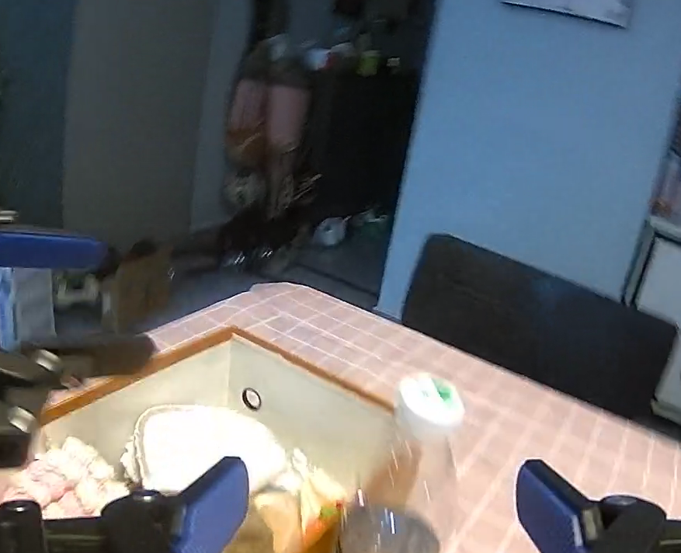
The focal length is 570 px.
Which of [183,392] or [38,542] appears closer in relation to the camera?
[38,542]

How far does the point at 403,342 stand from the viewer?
818 mm

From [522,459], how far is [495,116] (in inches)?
62.59

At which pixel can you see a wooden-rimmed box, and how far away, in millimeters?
[309, 370], 503 millimeters

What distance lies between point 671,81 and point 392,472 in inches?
71.04

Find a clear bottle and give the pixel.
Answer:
[406,499]

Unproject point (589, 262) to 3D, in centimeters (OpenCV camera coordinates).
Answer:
(85.2, -5.8, 188.3)

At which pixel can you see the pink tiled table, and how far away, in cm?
(588,452), 62.9 cm

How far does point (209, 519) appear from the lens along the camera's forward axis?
0.103 metres

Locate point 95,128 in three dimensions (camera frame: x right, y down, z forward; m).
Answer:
(-1.022, -0.630, 2.239)

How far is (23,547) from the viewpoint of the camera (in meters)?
0.070

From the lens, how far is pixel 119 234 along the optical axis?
251.8 centimetres

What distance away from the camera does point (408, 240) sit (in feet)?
7.459

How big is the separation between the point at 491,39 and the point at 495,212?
62.8 cm

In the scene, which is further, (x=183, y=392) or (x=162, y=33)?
(x=162, y=33)

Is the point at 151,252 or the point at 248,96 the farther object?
the point at 248,96

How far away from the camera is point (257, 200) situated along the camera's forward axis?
305.0cm

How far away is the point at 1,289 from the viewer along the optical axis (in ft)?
5.582

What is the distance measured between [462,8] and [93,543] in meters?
2.146

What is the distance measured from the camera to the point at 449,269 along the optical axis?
2.826 feet
